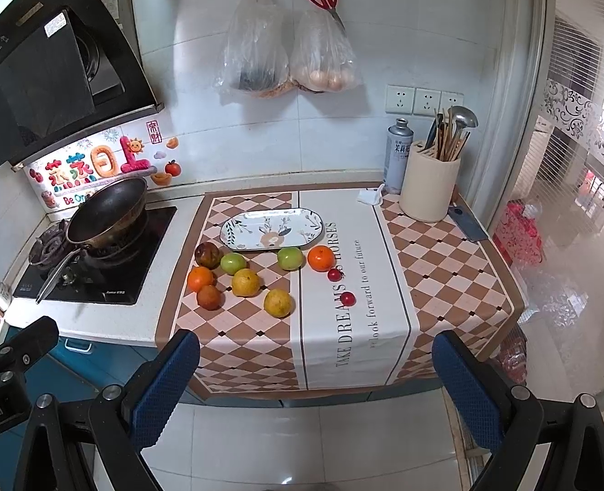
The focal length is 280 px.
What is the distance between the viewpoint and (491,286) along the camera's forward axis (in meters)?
0.589

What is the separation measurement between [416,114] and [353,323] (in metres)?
0.662

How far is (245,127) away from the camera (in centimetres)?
80.8

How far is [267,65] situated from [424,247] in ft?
2.049

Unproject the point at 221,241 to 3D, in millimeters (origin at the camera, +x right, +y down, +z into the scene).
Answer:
(-226, -12, 769)

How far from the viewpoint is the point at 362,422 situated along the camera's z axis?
3.444 feet

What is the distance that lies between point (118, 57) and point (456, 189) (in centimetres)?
112.0

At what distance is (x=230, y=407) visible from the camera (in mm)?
1129

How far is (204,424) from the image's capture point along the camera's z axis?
3.495 ft

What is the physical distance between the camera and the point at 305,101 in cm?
75.4

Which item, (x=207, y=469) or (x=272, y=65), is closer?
(x=272, y=65)

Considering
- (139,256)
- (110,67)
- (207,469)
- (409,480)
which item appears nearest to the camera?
(110,67)

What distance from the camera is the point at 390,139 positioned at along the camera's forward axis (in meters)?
0.775

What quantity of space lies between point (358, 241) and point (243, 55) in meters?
0.562

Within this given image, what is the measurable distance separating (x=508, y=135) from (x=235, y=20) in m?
0.828

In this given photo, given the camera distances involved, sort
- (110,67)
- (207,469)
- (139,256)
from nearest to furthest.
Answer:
(110,67) → (139,256) → (207,469)

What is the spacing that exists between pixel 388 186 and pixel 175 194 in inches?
29.50

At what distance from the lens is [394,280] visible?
634 mm

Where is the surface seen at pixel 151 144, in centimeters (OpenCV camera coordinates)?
(-51.4, -34.3, 81.8)

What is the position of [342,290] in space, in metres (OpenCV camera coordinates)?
(0.090, 0.102, 0.626)

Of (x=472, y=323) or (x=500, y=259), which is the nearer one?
(x=472, y=323)

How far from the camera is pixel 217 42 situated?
1.994 ft
